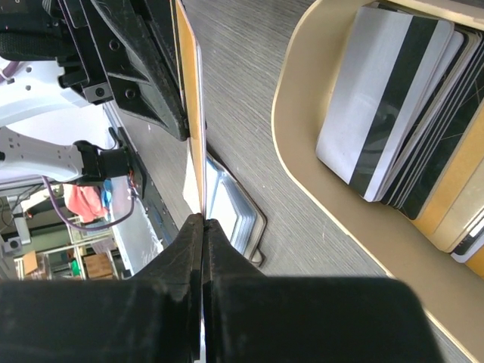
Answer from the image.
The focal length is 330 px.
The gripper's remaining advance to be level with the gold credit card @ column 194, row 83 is 4 cm.
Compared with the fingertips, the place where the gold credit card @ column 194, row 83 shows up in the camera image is higher.
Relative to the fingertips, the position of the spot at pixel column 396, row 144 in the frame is higher.
